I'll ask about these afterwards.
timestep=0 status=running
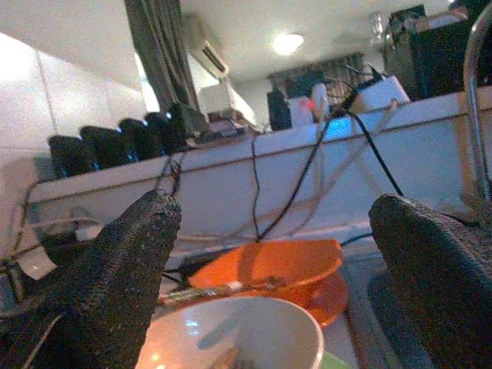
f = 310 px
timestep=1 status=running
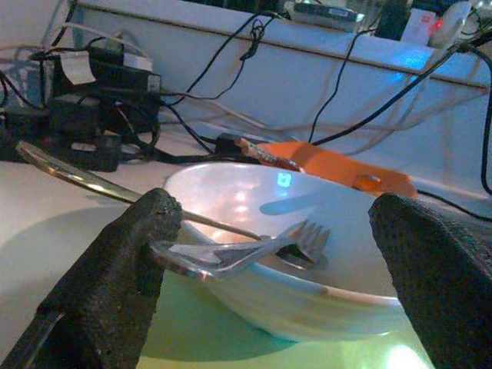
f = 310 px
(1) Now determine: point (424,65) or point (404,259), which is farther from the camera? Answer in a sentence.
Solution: Out of point (424,65) and point (404,259), the one further from the camera is point (424,65).
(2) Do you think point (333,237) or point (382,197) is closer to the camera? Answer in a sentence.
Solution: Comparing point (333,237) and point (382,197), the smaller distance from the camera belongs to point (382,197).
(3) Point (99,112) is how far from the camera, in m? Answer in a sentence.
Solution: From the lens, point (99,112) is about 0.340 m away.
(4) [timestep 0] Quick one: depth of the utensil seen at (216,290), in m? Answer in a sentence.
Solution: The distance between the lens and the utensil seen at (216,290) is 0.322 m.
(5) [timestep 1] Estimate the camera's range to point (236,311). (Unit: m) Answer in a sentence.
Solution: Point (236,311) has a depth from the camera of 0.142 m.
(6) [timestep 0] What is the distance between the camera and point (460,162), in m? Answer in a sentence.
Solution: Point (460,162) appears at a camera distance of 0.508 m.
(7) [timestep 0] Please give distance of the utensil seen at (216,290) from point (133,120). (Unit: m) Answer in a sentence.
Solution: The utensil seen at (216,290) and point (133,120) sit about 0.478 m from each other.
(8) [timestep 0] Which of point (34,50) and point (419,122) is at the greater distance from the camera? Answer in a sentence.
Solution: Comparing point (419,122) and point (34,50), the more distant object is point (34,50).
